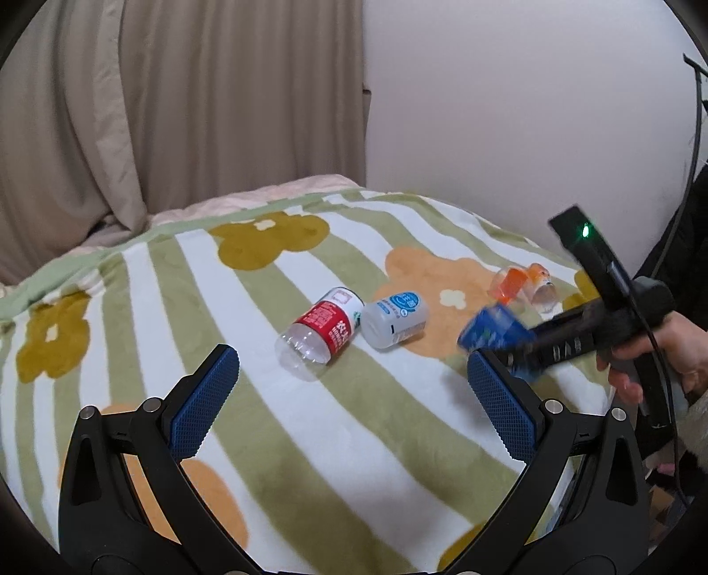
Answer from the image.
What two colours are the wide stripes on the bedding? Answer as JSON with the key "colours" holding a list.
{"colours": ["green", "white"]}
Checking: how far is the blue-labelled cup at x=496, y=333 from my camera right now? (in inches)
8.9
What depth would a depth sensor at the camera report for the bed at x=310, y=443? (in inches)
9.4
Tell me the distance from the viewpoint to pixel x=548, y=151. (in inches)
22.2
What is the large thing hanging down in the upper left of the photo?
It is a curtain.
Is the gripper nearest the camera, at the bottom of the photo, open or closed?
It is open.
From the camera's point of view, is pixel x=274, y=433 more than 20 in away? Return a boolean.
false
